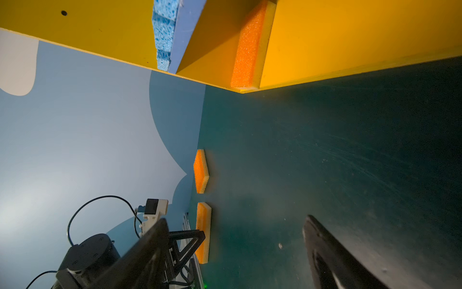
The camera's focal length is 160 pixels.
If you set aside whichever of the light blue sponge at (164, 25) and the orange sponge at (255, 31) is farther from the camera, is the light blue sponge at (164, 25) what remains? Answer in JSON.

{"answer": "yes"}

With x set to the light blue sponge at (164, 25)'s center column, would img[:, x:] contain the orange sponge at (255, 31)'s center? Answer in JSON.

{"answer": "yes"}

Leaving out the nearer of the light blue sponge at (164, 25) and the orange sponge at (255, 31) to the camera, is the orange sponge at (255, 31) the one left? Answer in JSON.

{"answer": "yes"}

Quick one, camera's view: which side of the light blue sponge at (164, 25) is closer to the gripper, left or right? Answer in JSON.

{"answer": "right"}

